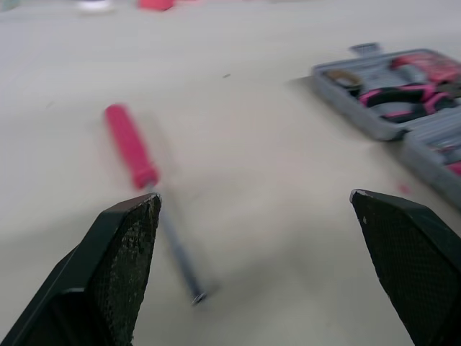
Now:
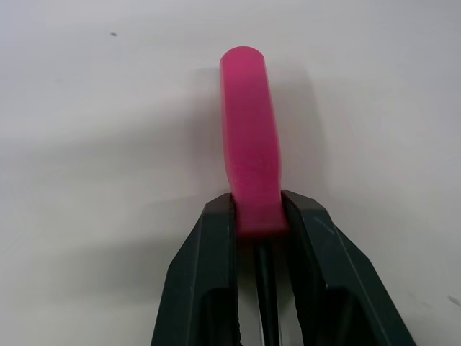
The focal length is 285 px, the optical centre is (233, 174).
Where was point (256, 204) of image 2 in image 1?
[140, 154]
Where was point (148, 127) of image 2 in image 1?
[79, 137]
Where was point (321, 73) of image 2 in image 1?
[173, 106]
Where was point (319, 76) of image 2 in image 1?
[172, 107]
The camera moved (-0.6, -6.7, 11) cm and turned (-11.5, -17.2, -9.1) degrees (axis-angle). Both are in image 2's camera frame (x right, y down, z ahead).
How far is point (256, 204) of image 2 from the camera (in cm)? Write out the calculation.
In image 1: (140, 154)
Lens distortion: small
With the camera's turn undone = (140, 154) rotated by (11.5, 17.2, 9.1) degrees = (236, 89)
Disparity in y = 89 − 204 = -115 px
Pixels from centre = 89 − 174 = -85 px
Depth = (focal length × move down − pixels from centre × move ahead) ÷ disparity = (285 × (-6.7) − (-85) × 11) ÷ (-115) = (-1909.5 − (-935)) ÷ (-115) = -974.5 ÷ (-115) = 8.5 cm
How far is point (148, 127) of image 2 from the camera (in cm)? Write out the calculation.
In image 1: (79, 137)
Lens distortion: small
With the camera's turn undone = (79, 137) rotated by (11.5, 17.2, 9.1) degrees = (183, 67)
Disparity in y = 67 − 127 = -60 px
Pixels from centre = 67 − 174 = -107 px
Depth = (focal length × move down − pixels from centre × move ahead) ÷ disparity = (285 × (-6.7) − (-107) × 11) ÷ (-60) = (-1909.5 − (-1177)) ÷ (-60) = -732.5 ÷ (-60) = 12.2 cm
